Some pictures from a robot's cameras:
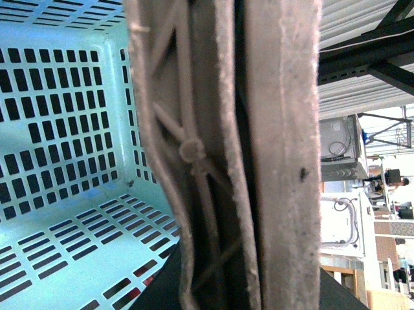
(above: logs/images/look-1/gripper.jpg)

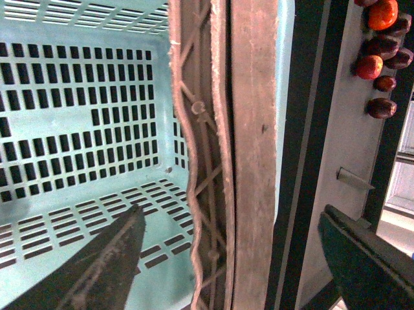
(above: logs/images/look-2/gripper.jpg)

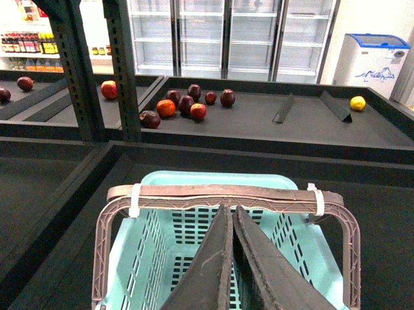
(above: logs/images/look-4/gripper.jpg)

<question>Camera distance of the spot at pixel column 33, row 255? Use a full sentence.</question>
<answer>Measured from the camera, the spot at pixel column 33, row 255 is 49.3 cm away.</answer>
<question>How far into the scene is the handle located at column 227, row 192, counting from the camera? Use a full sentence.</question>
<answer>The distance between the lens and the handle located at column 227, row 192 is 27.2 cm.</answer>
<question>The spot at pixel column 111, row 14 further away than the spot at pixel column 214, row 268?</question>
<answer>yes</answer>
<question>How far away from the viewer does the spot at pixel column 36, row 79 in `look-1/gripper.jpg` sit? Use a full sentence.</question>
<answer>The image puts the spot at pixel column 36, row 79 in `look-1/gripper.jpg` at a depth of 26.3 cm.</answer>
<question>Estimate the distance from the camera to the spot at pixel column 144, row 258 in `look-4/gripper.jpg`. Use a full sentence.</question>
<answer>The depth of the spot at pixel column 144, row 258 in `look-4/gripper.jpg` is 40.9 cm.</answer>
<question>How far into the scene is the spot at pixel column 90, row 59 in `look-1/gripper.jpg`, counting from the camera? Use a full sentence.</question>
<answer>Looking through the camera, the spot at pixel column 90, row 59 in `look-1/gripper.jpg` is about 30.0 cm away.</answer>
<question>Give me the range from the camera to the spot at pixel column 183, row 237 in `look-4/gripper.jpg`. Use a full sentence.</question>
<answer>Relative to the camera, the spot at pixel column 183, row 237 in `look-4/gripper.jpg` sits at a depth of 55.2 cm.</answer>
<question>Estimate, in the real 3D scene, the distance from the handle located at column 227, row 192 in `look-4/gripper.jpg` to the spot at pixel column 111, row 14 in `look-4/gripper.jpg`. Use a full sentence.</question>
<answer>In the real scene, the handle located at column 227, row 192 in `look-4/gripper.jpg` and the spot at pixel column 111, row 14 in `look-4/gripper.jpg` are separated by 61.0 cm, point to point.</answer>
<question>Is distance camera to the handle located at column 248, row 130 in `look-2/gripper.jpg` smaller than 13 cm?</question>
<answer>yes</answer>
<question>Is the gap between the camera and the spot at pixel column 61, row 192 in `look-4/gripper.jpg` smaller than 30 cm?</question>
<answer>no</answer>
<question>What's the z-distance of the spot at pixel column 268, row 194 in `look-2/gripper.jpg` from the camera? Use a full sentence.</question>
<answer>As far as I can tell, the spot at pixel column 268, row 194 in `look-2/gripper.jpg` is 8.7 cm from the camera.</answer>
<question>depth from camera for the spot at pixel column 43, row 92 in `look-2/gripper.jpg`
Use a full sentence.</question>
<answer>The camera is separated from the spot at pixel column 43, row 92 in `look-2/gripper.jpg` by 28.8 cm.</answer>
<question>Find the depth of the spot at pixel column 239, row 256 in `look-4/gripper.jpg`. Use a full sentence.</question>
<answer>The spot at pixel column 239, row 256 in `look-4/gripper.jpg` has a depth from the camera of 8.1 cm.</answer>
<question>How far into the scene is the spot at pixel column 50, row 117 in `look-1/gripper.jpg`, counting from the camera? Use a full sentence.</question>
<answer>The distance between the lens and the spot at pixel column 50, row 117 in `look-1/gripper.jpg` is 28.0 cm.</answer>
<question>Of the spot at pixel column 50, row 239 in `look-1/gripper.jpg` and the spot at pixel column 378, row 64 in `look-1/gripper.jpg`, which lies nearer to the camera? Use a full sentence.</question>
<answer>Between the spot at pixel column 50, row 239 in `look-1/gripper.jpg` and the spot at pixel column 378, row 64 in `look-1/gripper.jpg`, the one closer to the camera is the spot at pixel column 50, row 239 in `look-1/gripper.jpg`.</answer>
